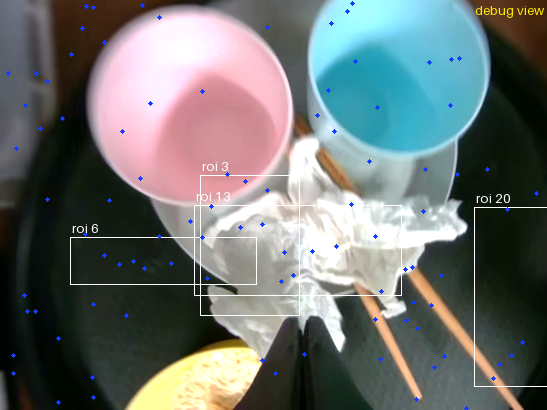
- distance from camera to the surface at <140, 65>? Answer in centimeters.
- From the look of it, the surface at <140, 65> is 15.8 cm from the camera.
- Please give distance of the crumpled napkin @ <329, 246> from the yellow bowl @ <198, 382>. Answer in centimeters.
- The 3D distance between the crumpled napkin @ <329, 246> and the yellow bowl @ <198, 382> comes to 11.4 cm.
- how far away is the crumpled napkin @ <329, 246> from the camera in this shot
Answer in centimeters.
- The depth at the crumpled napkin @ <329, 246> is 19.9 cm.
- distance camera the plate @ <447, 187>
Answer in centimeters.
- From where the picture was taken, the plate @ <447, 187> is about 21.8 cm away.
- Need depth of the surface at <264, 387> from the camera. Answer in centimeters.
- From where the picture was taken, the surface at <264, 387> is about 6.1 cm away.
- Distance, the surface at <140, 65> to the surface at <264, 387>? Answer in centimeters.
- In the real scene, the surface at <140, 65> and the surface at <264, 387> are separated by 14.1 cm, point to point.
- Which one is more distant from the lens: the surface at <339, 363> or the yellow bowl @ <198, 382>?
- Measured from the camera, the farther of the surface at <339, 363> and the yellow bowl @ <198, 382> is the yellow bowl @ <198, 382>.
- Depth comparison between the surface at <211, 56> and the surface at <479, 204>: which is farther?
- Between the surface at <211, 56> and the surface at <479, 204>, the one lying at greater depth is the surface at <479, 204>.
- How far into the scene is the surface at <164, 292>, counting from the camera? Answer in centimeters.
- Relative to the camera, the surface at <164, 292> sits at a depth of 23.6 cm.
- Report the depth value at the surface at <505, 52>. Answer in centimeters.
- The estimated depth of the surface at <505, 52> from the camera is 22.2 cm.
